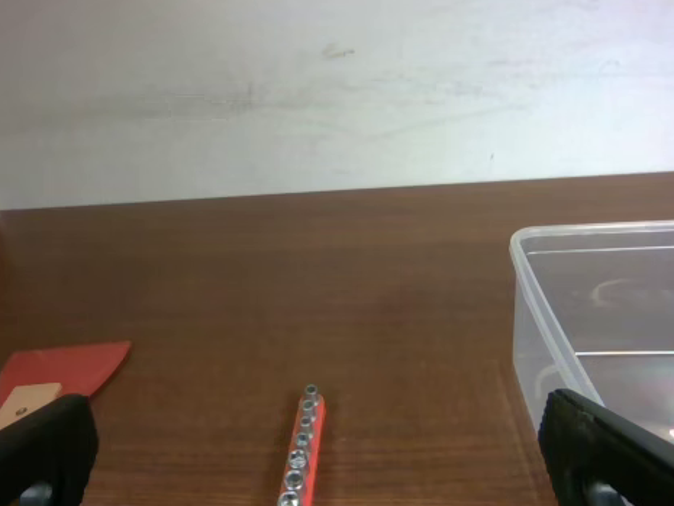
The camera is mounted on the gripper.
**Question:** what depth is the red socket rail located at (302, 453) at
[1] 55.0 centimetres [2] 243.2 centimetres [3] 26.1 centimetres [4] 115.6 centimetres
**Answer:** 3

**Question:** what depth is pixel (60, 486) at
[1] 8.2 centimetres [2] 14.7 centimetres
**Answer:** 1

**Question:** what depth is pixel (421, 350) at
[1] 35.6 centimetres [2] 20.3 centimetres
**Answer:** 1

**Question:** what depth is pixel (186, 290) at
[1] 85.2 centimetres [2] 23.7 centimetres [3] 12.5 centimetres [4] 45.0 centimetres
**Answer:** 4

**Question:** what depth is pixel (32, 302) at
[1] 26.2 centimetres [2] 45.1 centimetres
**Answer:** 2

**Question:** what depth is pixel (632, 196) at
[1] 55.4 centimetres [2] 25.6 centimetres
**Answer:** 1

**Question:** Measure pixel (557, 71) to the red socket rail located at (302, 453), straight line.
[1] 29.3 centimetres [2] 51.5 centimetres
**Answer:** 2

